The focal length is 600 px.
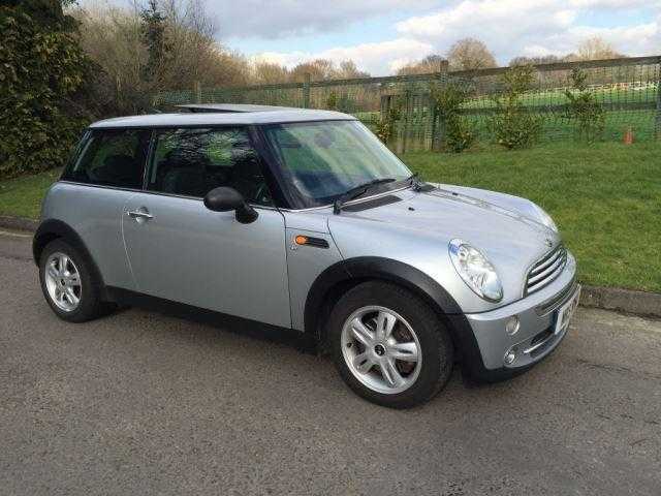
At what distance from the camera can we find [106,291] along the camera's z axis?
14.5ft

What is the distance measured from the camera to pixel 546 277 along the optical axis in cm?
328

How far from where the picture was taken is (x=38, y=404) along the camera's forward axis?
340cm

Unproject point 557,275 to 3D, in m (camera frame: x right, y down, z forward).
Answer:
(1.29, 0.16, 3.39)

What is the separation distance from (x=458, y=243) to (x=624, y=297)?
7.46 feet

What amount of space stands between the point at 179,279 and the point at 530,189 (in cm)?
516

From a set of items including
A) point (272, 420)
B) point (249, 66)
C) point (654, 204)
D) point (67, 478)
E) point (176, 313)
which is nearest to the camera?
point (67, 478)

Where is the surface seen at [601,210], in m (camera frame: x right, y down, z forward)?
(3.00, -0.42, 6.62)

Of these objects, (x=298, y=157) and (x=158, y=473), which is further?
(x=298, y=157)

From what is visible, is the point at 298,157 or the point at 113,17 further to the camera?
the point at 113,17

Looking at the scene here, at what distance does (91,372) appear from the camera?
12.5 feet

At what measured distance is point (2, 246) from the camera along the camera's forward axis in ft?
24.9

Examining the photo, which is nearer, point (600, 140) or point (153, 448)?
point (153, 448)

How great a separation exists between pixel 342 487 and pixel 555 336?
1.47 metres

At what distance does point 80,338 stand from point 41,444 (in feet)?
4.92

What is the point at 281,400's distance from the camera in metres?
3.39

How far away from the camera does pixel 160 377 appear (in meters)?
3.73

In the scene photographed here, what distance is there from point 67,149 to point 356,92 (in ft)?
21.9

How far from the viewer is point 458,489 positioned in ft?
8.46

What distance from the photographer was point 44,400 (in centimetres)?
345

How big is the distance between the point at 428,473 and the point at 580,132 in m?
8.71

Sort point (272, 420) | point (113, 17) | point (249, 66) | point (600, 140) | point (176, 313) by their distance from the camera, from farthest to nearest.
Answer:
point (249, 66)
point (113, 17)
point (600, 140)
point (176, 313)
point (272, 420)

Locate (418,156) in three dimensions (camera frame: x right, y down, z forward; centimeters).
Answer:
(155, -161, 1052)
